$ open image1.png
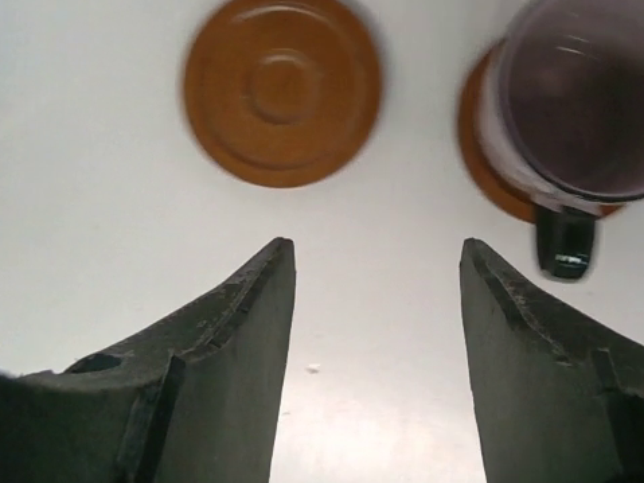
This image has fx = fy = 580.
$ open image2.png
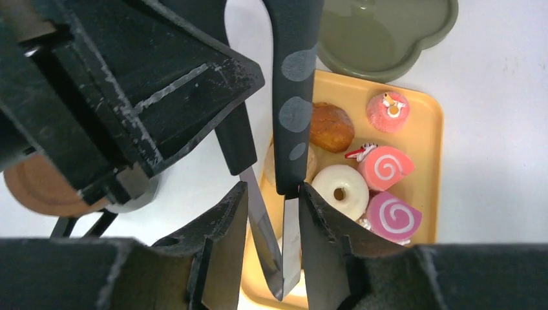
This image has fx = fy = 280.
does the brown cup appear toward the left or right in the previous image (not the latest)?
Right
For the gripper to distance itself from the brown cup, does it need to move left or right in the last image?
Right
